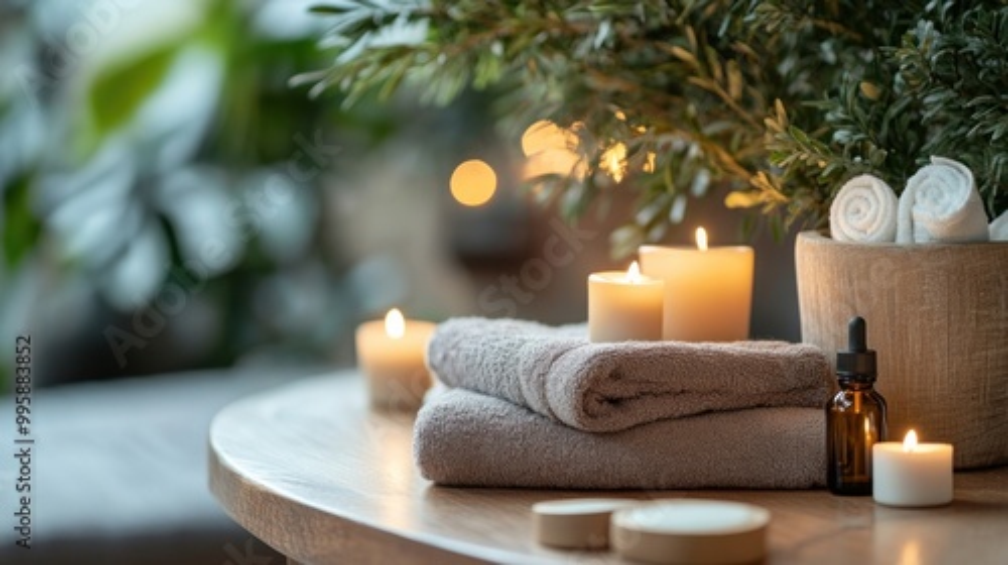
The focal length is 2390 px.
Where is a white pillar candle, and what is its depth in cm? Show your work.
Position in the image: (704, 289)
Endpoints: (660, 247), (748, 333)
Size in pixels = sqrt((748 - 660)^2 + (333 - 247)^2) = 123 px
True size: about 8.0 cm
Depth = focal length * true size / size in pixels = 2390 * 8.0 / 123 = 155.4 cm
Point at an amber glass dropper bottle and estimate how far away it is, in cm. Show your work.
Position in the image: (853, 416)
Endpoints: (849, 493), (861, 317)
Size in pixels = sqrt((861 - 849)^2 + (493 - 317)^2) = 176 px
True size: about 10.0 cm
Depth = focal length * true size / size in pixels = 2390 * 10.0 / 176 = 135.8 cm
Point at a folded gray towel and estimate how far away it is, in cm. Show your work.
Position in the image: (615, 457)
Endpoints: (414, 444), (825, 457)
Size in pixels = sqrt((825 - 414)^2 + (457 - 444)^2) = 411 px
True size: about 23.6 cm
Depth = focal length * true size / size in pixels = 2390 * 23.6 / 411 = 137.2 cm
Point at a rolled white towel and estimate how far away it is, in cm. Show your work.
Position in the image: (942, 206)
Endpoints: (900, 210), (982, 202)
Size in pixels = sqrt((982 - 900)^2 + (210 - 202)^2) = 82 px
True size: about 4.8 cm
Depth = focal length * true size / size in pixels = 2390 * 4.8 / 82 = 139.9 cm
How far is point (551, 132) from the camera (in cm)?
157.8
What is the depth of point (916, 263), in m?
1.380
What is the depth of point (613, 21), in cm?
158.4
